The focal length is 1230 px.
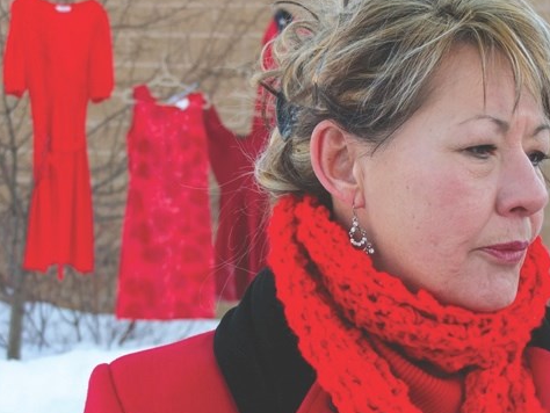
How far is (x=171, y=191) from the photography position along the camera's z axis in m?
5.39

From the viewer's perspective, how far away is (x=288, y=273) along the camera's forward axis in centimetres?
176

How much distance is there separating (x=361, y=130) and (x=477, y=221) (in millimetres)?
207

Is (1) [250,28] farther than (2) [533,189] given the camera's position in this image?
Yes

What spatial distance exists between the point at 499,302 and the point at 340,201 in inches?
11.3

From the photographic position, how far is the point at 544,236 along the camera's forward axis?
7.26 m

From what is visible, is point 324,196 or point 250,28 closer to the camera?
point 324,196

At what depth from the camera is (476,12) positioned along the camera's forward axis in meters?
1.70

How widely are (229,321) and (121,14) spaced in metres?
5.37

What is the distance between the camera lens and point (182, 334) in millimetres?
6942

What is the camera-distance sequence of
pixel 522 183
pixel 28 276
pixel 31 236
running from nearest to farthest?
pixel 522 183 < pixel 31 236 < pixel 28 276

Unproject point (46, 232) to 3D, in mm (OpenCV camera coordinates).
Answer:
(-984, 112, 5265)

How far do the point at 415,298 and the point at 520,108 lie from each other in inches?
11.4

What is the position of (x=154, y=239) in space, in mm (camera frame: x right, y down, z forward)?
(-534, 147, 5438)

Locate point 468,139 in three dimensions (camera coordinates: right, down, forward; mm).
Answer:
(254, -88, 1628)

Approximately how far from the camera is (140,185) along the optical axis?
5392 millimetres

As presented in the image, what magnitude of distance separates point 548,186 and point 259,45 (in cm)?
517

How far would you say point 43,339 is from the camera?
21.9 feet

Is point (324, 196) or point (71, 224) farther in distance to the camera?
point (71, 224)

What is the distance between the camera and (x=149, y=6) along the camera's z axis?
277 inches

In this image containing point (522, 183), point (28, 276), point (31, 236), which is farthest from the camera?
point (28, 276)

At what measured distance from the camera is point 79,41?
5.20 m

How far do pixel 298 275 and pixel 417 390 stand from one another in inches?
9.3
